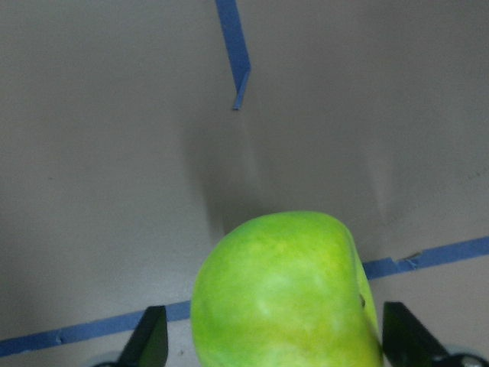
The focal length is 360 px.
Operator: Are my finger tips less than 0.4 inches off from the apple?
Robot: No.
